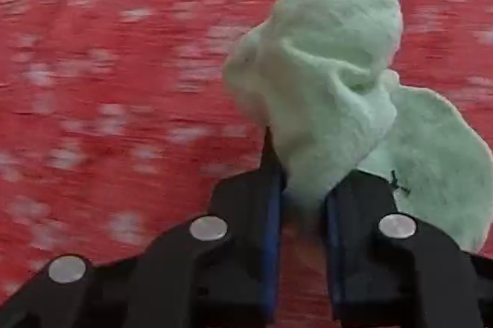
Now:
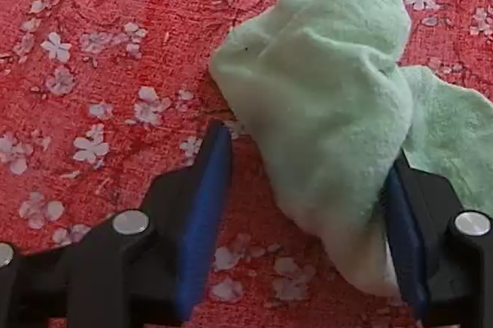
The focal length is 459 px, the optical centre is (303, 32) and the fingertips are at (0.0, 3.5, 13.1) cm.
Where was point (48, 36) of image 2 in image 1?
[34, 66]
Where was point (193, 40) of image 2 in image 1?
[150, 60]
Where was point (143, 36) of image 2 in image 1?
[109, 60]
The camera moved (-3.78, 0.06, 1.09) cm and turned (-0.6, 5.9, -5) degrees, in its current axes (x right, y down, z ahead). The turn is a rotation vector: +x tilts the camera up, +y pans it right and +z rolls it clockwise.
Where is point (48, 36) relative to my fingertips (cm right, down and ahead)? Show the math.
In image 1: (34, 66)
Lens distortion: too large to triangulate
Estimated depth ≈ 14.0 cm
Right of the camera ≈ -8.8 cm
Down from the camera ≈ 0.2 cm
Offset = (right, down, depth) - fingertips = (-8.8, 0.2, 14.0) - (0.0, 3.5, 13.1) = (-8.8, -3.3, 0.9) cm
Is that point where the fingertips would close? no
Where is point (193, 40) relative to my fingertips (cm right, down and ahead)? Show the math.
In image 1: (150, 60)
Lens distortion: small
With the camera's turn undone = (150, 60) rotated by (0.6, -5.9, 5) degrees = (94, 40)
Disparity in x = 94 - 193 = -99 px
Pixels from centre = 94 - 303 = -209 px
Depth = (focal length × move right - pixels from centre × move ahead) / disparity = (459 × (-3.78) - (-209) × 1.09) / (-99) = (-1735.02 - (-227.81)) / (-99) = -1507.21 / (-99) = 15.2 cm
Right of the camera = (x - centre x) × depth / focal length = (193 - 303) × 15.2 / 459 = -3.6 cm
Down from the camera = (y - centre y) × depth / focal length = (40 - 32) × 15.2 / 459 = 0.3 cm
Offset = (right, down, depth) - fingertips = (-3.6, 0.3, 15.2) - (0.0, 3.5, 13.1) = (-3.6, -3.2, 2.1) cm
Is that point where the fingertips would close? no
